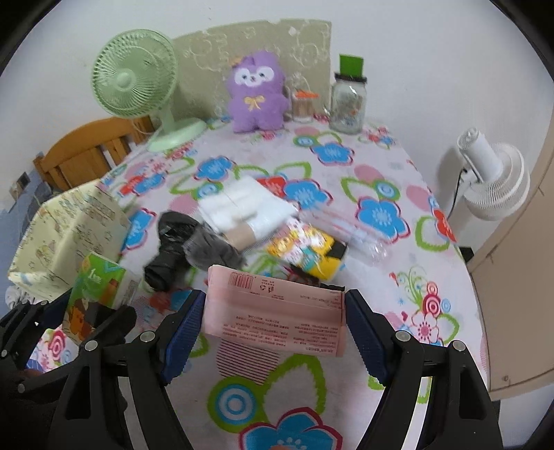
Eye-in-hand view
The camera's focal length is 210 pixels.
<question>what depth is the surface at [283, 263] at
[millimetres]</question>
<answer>229 mm</answer>
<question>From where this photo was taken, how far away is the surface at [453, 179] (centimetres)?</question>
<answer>59.8 cm</answer>
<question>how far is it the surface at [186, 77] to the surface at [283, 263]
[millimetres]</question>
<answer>584 mm</answer>
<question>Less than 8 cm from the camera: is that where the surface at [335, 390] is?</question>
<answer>no</answer>
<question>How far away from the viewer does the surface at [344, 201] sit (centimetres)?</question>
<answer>28.4 cm</answer>
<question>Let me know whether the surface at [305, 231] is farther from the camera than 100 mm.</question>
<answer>yes</answer>
